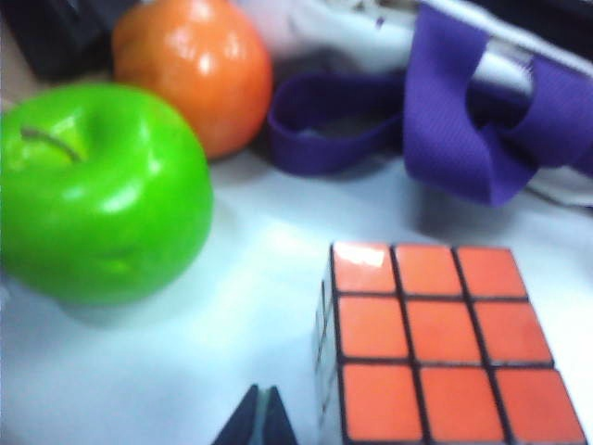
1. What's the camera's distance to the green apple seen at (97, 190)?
about 137 mm
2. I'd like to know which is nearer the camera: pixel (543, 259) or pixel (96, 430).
pixel (96, 430)
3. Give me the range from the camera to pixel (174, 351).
about 164 mm
